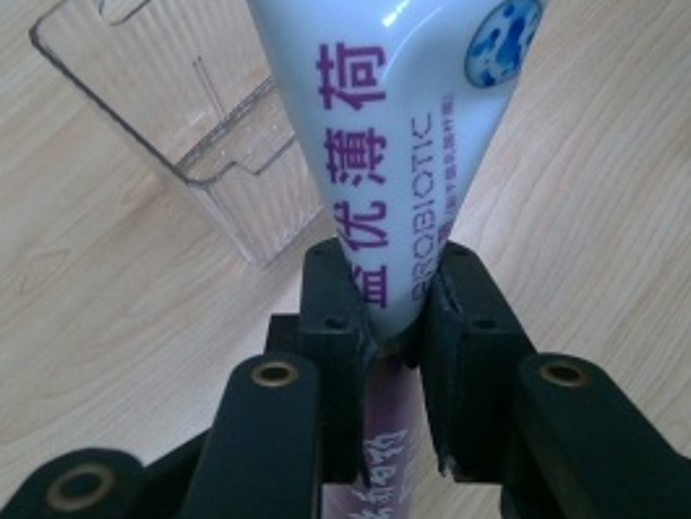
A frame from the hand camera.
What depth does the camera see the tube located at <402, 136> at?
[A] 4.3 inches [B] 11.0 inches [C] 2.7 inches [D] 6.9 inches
C
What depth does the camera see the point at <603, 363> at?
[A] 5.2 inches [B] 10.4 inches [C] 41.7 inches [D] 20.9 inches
B
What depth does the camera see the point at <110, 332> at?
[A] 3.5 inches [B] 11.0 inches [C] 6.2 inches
B
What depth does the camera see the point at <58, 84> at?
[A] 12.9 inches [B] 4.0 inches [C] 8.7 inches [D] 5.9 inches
A
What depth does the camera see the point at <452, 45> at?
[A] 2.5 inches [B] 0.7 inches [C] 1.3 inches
A
